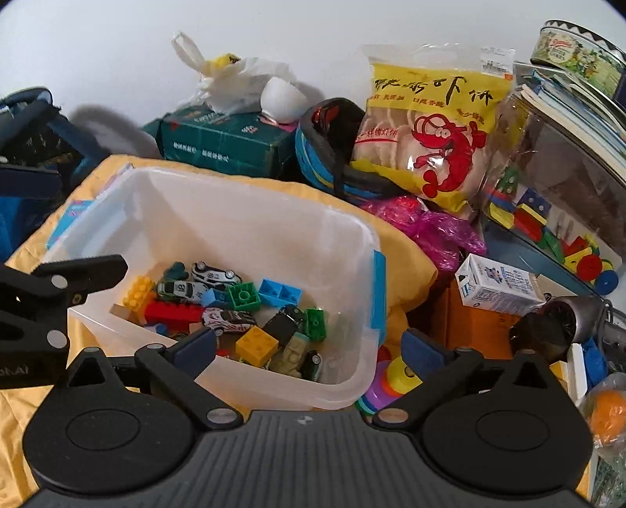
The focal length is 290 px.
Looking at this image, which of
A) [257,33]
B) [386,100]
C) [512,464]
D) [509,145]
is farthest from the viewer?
[257,33]

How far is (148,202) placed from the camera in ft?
0.898

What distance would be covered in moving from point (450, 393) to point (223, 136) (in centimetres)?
48.5

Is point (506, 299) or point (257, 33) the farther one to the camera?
point (257, 33)

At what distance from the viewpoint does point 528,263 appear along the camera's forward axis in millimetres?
305

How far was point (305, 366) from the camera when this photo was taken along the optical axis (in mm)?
277

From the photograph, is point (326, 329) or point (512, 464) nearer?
point (512, 464)

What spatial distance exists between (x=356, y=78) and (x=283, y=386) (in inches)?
20.64

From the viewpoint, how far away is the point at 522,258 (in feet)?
1.015

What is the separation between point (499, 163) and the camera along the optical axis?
1.085ft

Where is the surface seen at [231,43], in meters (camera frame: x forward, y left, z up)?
(0.474, 0.168, 0.464)

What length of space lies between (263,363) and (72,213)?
320 mm

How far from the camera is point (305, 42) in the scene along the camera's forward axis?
1.428 ft

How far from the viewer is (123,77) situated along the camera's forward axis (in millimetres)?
584

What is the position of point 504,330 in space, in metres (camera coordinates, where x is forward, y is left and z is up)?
(0.256, -0.208, -0.072)

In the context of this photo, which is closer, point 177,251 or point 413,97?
point 177,251

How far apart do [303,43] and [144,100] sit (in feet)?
1.639

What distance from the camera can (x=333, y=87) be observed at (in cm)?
48.6

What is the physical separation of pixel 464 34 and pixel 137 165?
57.2cm

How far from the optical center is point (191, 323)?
270mm

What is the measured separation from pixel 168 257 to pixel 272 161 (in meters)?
0.226

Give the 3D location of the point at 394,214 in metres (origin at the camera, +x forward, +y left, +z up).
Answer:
(0.395, -0.118, 0.068)

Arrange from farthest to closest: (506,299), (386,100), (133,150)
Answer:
(133,150), (386,100), (506,299)
